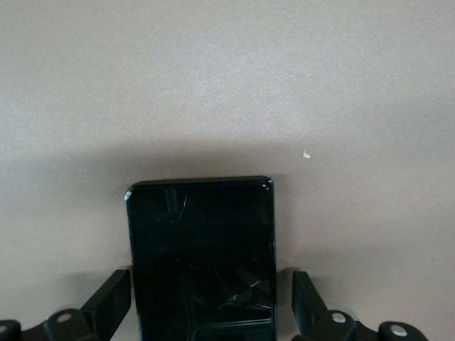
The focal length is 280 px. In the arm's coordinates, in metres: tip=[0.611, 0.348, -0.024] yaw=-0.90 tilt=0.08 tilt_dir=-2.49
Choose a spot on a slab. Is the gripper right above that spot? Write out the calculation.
Slab: at (200, 249)
Going straight down, the gripper lands at: (212, 277)
Gap right in the picture: about -0.003 m
Gap up in the picture: about 0.030 m
Picture right, in the arm's axes = (cos(yaw), sin(yaw)) = (cos(-0.90), sin(-0.90)) = (0.622, -0.783)
Picture up, in the arm's axes = (-sin(yaw), cos(yaw)) = (0.783, 0.622)
Move = gap right * picture right + gap up * picture up = -0.003 * (0.622, -0.783) + 0.030 * (0.783, 0.622) = (0.022, 0.021) m
New position = tip + move = (0.611, 0.348) + (0.022, 0.021) = (0.633, 0.369) m
Length of the move = sqrt(0.022^2 + 0.021^2) = 0.030 m
Lined up (within 0.02 m)? 0.030 >= 0.02, so no
